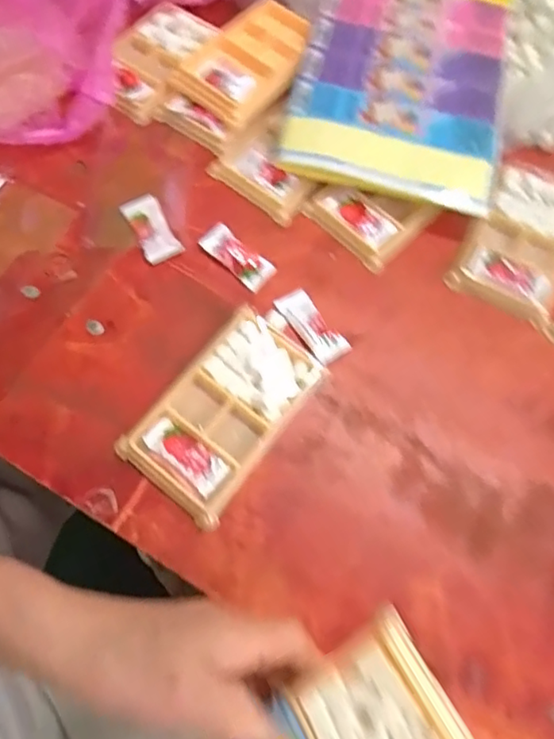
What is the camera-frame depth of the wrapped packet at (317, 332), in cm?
44.5
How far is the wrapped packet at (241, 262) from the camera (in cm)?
47.0
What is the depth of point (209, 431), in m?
0.40
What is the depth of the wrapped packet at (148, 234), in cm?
47.8
